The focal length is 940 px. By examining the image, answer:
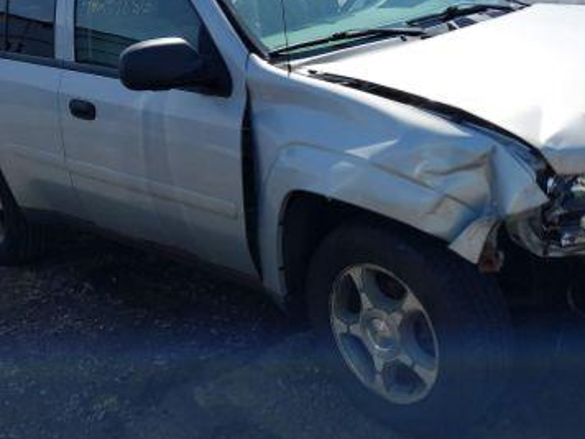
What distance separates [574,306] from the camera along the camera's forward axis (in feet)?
10.5

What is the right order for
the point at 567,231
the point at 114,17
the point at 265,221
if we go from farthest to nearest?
the point at 114,17
the point at 265,221
the point at 567,231

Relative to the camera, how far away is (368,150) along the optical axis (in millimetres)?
3118

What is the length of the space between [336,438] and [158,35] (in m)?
1.82

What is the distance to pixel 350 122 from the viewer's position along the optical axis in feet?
10.5

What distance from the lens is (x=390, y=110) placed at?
3.11m

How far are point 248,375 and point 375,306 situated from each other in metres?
0.94

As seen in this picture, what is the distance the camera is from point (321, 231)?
3.61 m

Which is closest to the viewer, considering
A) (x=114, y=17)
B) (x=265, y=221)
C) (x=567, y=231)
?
(x=567, y=231)

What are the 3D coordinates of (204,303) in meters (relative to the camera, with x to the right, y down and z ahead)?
(-0.45, 0.43, 4.88)

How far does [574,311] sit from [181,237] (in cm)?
174

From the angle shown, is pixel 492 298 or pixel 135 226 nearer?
pixel 492 298

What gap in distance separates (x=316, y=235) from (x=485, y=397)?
35.5 inches

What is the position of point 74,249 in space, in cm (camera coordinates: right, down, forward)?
(-134, 18, 592)

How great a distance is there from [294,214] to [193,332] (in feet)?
4.13

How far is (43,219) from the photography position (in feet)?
16.9

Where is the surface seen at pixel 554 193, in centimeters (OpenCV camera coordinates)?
(80, -8, 286)

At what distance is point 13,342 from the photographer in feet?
15.7

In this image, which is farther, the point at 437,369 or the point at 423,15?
the point at 423,15

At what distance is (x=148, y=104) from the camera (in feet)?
13.0

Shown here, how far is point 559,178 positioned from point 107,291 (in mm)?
3025

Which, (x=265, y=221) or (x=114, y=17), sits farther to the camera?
(x=114, y=17)

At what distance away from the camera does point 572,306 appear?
320cm
